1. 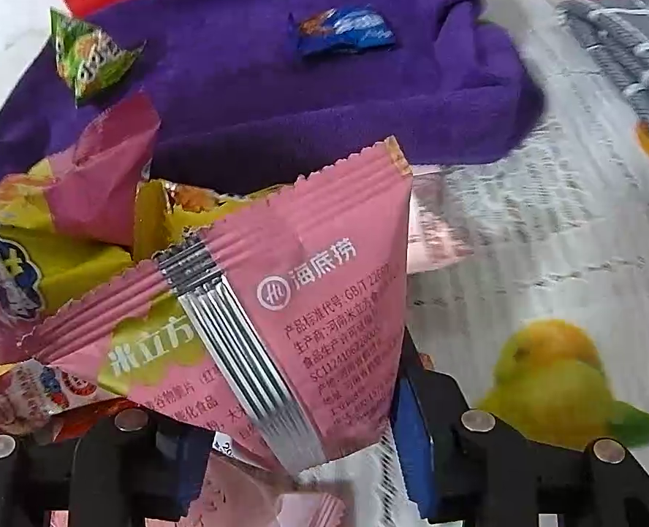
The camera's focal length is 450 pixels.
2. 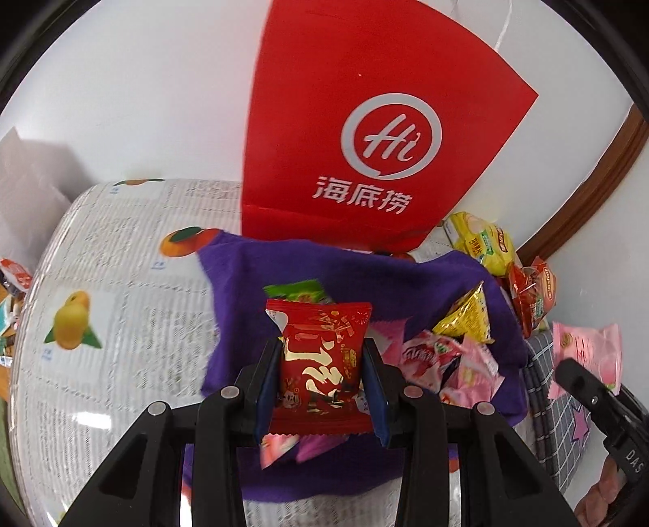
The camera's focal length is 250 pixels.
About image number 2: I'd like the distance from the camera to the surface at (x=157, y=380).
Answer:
0.165 m
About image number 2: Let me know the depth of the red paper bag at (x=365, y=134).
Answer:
0.164 m
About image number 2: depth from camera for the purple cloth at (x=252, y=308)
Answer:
0.204 m
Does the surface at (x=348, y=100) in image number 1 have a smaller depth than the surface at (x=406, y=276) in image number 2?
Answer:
yes
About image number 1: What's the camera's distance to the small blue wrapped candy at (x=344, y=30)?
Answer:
0.238 m
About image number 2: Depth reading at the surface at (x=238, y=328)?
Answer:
0.183 m
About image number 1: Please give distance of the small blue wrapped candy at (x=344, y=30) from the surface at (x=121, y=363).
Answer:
0.229 m
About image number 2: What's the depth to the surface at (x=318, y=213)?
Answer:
0.240 m
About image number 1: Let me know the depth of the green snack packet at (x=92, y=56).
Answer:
0.259 m
